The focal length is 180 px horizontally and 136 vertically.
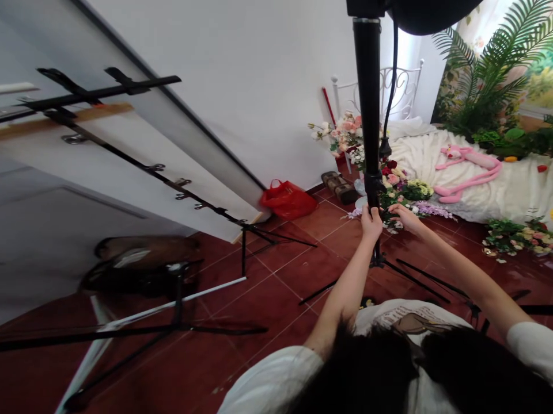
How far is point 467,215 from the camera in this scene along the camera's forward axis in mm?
1173

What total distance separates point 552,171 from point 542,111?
2.784 ft

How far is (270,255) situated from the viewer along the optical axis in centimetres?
196.7

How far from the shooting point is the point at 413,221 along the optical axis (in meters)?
0.378

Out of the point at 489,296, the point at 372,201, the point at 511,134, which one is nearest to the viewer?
the point at 489,296

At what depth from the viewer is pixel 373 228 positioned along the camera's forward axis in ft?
1.377

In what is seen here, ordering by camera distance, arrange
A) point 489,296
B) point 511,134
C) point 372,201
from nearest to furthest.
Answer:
point 489,296, point 372,201, point 511,134

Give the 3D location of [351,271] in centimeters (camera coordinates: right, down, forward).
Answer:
(13.5, 18.3, 37.6)

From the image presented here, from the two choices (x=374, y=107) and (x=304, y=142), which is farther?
(x=304, y=142)

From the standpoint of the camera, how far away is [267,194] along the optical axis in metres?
2.107

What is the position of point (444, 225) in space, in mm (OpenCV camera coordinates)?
(1595, 268, 1440)

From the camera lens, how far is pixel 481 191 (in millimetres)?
1016

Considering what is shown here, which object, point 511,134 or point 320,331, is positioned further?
point 511,134

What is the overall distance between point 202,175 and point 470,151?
2173mm

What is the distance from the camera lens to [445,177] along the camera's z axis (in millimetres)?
1285

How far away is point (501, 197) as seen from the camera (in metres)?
0.905

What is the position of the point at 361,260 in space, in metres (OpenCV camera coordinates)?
(0.163, 0.161, 0.386)

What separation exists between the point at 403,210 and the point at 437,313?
1.099 ft

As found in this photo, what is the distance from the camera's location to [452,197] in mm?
1145

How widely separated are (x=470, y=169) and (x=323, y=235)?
1737 mm

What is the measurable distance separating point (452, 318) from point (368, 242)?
31.4cm

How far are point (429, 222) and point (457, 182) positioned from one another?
2.444 feet

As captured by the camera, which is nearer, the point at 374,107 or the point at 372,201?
the point at 374,107
